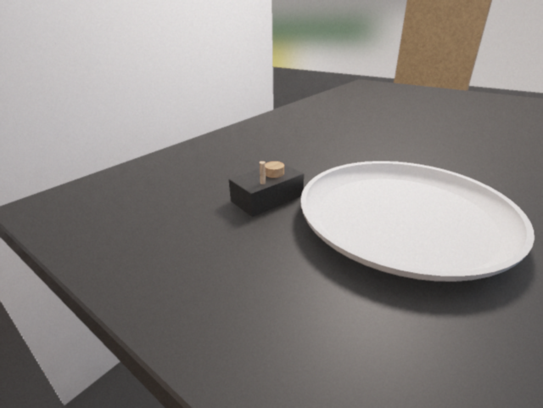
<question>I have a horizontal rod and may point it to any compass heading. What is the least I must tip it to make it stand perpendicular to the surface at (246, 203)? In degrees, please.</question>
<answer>0</answer>
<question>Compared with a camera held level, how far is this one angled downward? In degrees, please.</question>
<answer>30</answer>
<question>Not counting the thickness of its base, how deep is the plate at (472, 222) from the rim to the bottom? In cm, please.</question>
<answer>1.3</answer>
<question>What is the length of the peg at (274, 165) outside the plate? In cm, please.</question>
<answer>0.9</answer>
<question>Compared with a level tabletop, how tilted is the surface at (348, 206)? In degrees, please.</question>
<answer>0</answer>
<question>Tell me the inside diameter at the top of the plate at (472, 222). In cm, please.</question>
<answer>17.4</answer>
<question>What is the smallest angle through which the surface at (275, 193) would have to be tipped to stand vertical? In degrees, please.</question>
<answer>0</answer>
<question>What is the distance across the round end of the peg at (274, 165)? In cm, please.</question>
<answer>1.9</answer>
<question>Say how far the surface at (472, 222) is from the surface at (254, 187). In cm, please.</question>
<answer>19.2</answer>
